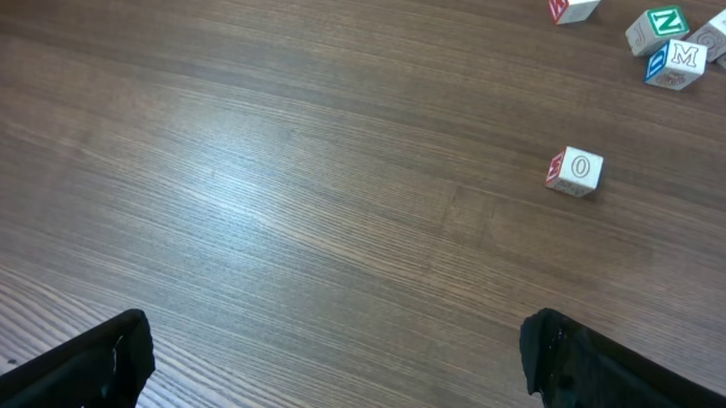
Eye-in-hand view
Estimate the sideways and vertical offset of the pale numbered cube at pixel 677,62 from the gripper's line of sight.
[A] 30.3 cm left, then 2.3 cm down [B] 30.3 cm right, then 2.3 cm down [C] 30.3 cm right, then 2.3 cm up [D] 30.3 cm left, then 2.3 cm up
[C] 30.3 cm right, then 2.3 cm up
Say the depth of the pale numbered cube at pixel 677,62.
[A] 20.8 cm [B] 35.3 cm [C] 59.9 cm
[B] 35.3 cm
